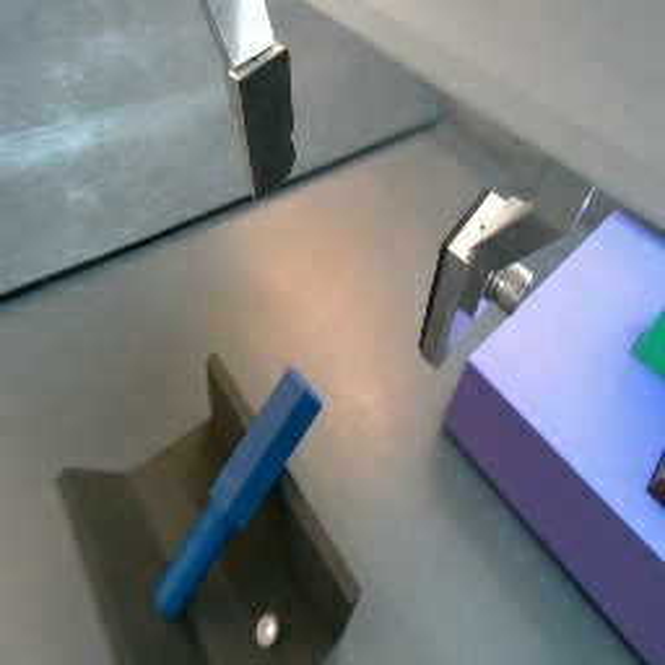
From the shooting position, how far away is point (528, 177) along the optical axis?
8.6 cm

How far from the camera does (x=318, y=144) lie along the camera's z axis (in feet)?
1.39

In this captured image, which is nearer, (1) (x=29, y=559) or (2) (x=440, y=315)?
(2) (x=440, y=315)

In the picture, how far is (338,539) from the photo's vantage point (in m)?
0.23

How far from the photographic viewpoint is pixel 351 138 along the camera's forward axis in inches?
17.68

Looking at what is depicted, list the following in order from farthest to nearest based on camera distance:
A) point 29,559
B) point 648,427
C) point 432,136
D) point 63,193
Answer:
point 432,136 → point 63,193 → point 648,427 → point 29,559

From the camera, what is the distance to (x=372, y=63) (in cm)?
47.5

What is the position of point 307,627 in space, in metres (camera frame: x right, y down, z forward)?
(-0.008, 0.108, 0.195)

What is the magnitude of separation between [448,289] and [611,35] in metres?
0.06

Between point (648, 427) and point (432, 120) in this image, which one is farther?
point (432, 120)

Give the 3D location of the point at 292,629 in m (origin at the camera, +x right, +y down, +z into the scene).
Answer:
(-0.016, 0.108, 0.194)

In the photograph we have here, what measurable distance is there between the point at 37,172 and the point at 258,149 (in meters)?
0.22

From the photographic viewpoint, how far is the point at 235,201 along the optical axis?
1.227ft

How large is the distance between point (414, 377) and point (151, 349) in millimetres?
187

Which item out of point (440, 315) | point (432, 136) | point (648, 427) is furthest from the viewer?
point (432, 136)

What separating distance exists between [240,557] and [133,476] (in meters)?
0.07

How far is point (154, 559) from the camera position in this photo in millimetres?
197

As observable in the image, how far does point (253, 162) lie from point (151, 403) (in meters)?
0.15

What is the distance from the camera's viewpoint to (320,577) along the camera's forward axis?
0.18 m

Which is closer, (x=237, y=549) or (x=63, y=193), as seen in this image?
(x=237, y=549)

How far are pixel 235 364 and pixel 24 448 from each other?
0.13 metres

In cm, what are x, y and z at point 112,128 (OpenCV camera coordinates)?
(-16.9, -12.1, 32.0)

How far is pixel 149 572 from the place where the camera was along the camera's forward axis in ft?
0.62
